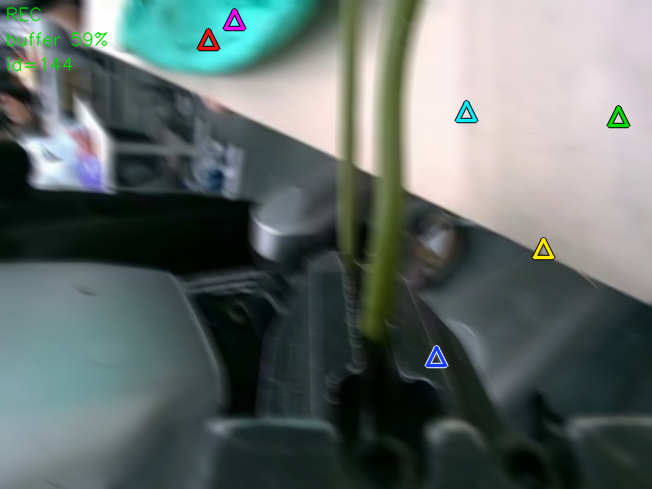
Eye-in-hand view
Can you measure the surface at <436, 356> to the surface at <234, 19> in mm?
220mm
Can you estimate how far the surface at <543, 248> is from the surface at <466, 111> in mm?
49mm
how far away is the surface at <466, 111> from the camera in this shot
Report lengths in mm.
130mm
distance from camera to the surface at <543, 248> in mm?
118mm
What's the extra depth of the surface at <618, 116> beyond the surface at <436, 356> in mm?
38mm
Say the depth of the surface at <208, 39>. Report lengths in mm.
245mm
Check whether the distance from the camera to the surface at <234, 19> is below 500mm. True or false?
True
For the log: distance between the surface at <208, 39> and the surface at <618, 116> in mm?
224mm
